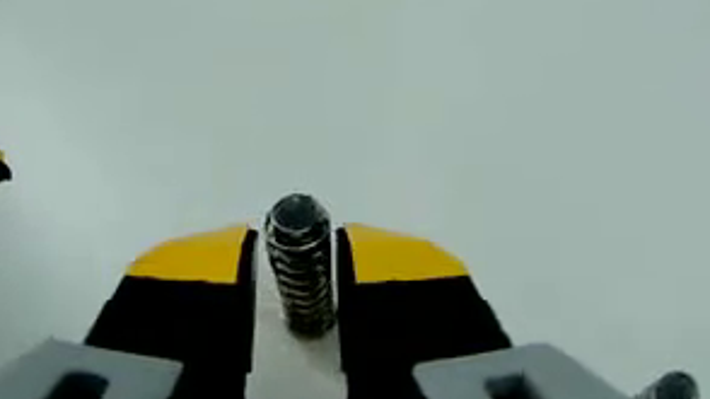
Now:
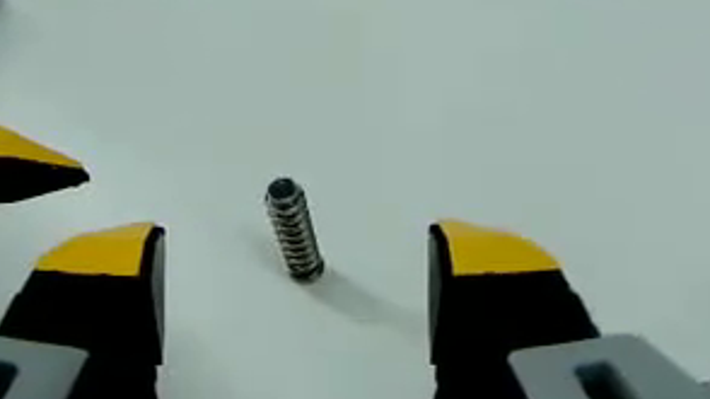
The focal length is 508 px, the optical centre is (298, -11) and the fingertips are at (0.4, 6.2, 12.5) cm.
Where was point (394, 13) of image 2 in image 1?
out of view
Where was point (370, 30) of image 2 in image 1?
[412, 3]
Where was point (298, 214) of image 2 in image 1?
[315, 251]
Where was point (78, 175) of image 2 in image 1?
out of view
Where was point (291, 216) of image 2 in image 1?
[304, 254]
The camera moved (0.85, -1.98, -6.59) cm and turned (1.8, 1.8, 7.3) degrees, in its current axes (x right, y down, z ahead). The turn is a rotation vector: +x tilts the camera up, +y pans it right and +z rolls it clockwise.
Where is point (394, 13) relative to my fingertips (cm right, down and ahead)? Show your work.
Match in image 1: out of view, so can't triangulate
Depth ≈ 38.2 cm
Right of the camera = (x - centre x) × depth / focal length = (394 - 298) × 38.2 / 508 = 7.2 cm
Down from the camera = (y - centre y) × depth / focal length = (13 - (-11)) × 38.2 / 508 = 1.8 cm
From the fingertips = (right, down, depth) - fingertips = (7.2, 1.8, 38.2) - (0.4, 6.2, 12.5) = (6.8, -4.4, 25.7) cm
Between the fingers? no
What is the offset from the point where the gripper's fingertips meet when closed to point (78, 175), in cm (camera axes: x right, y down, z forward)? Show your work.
Match in image 1: out of view, so can't triangulate
Depth ≈ 16.7 cm
Right of the camera ≈ -8.2 cm
Down from the camera ≈ 6.9 cm
From the fingertips = (right, down, depth) - fingertips = (-8.2, 6.9, 16.7) - (0.4, 6.2, 12.5) = (-8.6, 0.7, 4.2) cm
Between the fingers? no
